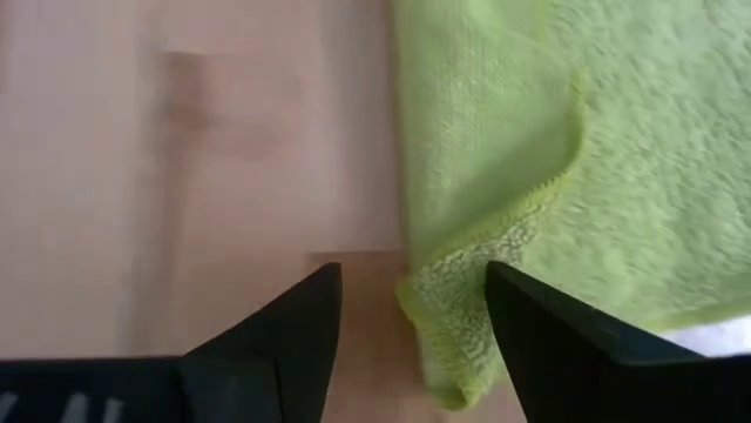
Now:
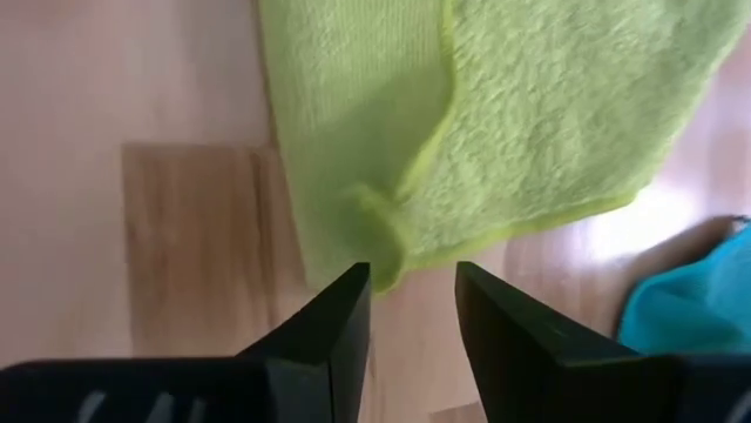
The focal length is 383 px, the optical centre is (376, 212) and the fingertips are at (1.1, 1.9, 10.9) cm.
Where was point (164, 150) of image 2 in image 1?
[339, 257]
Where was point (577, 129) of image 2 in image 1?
[736, 208]
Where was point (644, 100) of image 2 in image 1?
out of view
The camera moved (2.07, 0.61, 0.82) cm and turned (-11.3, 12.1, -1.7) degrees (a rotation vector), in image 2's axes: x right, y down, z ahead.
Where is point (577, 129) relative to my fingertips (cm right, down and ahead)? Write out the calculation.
In image 1: (736, 208)
Lens distortion: small
Corrected for the turn = (736, 208) rotated by (11.3, -12.1, 1.7) degrees = (613, 146)
Parallax in x = 613 - 577 = 36 px
Pixels from centre = 613 - 376 = 237 px
Depth = (focal length * move right - pixels from centre * move ahead) / parallax = (383 * 2.07 - 237 * 0.82) / 36 = (792.81 - 194.34) / 36 = 598.47 / 36 = 16.6 cm
Right of the camera = (x - centre x) * depth / focal length = (577 - 376) * 16.6 / 383 = 8.7 cm
Down from the camera = (y - centre y) * depth / focal length = (129 - 212) * 16.6 / 383 = -3.6 cm
Offset = (right, down, depth) - fingertips = (8.7, -3.6, 16.6) - (1.1, 1.9, 10.9) = (7.6, -5.5, 5.7) cm
Between the fingers? no
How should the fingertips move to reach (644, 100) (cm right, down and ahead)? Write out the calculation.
In image 1: out of view, so can't triangulate
Estimated depth ≈ 17.8 cm
Right of the camera ≈ 12.6 cm
Down from the camera ≈ -5.3 cm
Offset = (right, down, depth) - fingertips = (12.6, -5.3, 17.8) - (1.1, 1.9, 10.9) = (11.5, -7.2, 6.9) cm
Between the fingers? no
